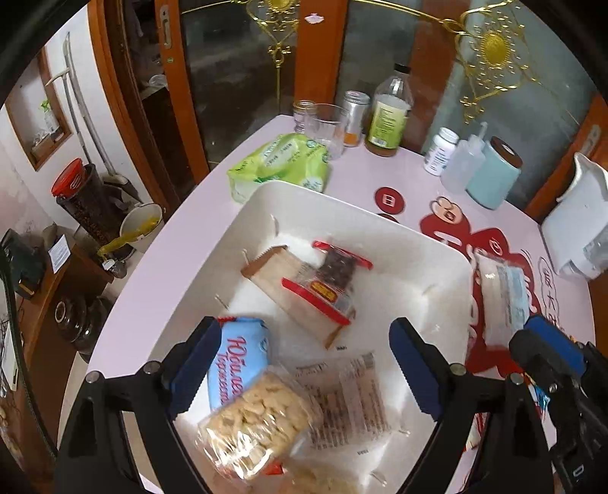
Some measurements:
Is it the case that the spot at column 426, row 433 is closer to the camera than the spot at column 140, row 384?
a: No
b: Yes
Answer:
a
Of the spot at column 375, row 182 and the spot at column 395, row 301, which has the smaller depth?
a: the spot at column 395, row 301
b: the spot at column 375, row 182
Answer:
a
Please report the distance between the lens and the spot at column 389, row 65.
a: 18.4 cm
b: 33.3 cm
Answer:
b
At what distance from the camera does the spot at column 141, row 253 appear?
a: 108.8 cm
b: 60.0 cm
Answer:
a
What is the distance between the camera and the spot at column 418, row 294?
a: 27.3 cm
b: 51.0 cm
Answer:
a
